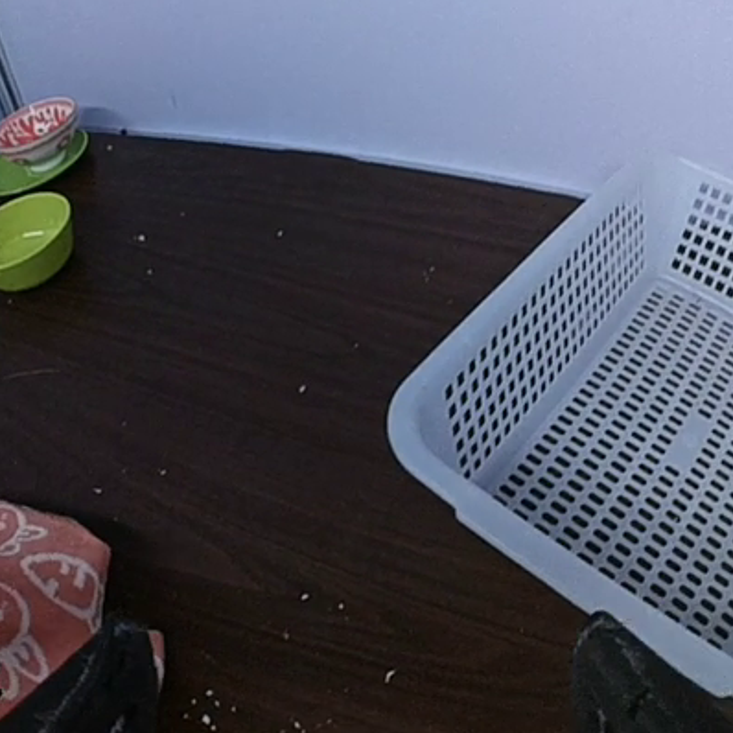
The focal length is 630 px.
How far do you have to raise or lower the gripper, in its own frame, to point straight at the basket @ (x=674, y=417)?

The gripper should go 12.7 cm down.

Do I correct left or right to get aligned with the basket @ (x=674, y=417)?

I'd say right.

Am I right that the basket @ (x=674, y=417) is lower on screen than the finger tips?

No.

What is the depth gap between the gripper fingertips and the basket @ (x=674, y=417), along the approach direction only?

Close to 26.4 cm.

